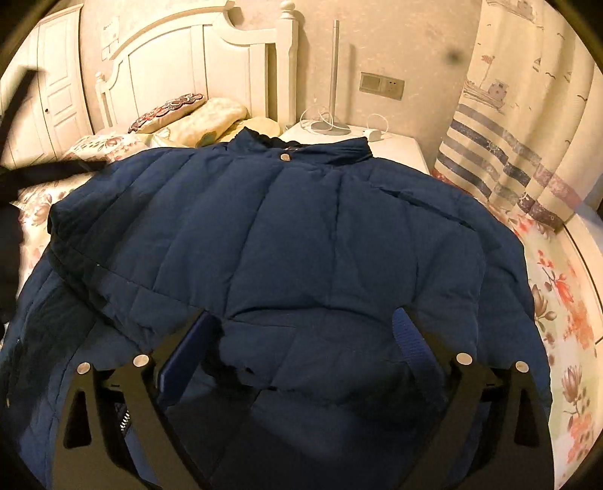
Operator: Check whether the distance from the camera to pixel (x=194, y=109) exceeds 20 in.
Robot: Yep
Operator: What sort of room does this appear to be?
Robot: A bedroom
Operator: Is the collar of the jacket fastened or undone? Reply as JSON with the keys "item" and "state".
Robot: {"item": "jacket collar", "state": "fastened"}
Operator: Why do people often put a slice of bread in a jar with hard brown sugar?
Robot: The sugar takes up moisture from the bread, which makes it soft again.
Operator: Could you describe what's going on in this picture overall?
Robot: A dark blue quilted garment is spread out in front of the camera, with the two dark jaws of a gripper reaching in from the bottom edge. Behind it are a cream headboard, some pillows, a pale table with a white device on it, and a patterned curtain on the right.
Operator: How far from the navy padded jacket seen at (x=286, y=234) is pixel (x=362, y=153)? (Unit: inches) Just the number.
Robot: 7.3
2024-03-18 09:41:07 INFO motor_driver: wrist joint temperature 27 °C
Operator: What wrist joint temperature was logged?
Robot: The logged wrist joint temperature was 27 °C.
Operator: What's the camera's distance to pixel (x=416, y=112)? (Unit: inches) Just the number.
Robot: 29.6
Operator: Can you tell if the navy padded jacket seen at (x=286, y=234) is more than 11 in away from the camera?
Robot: Nope
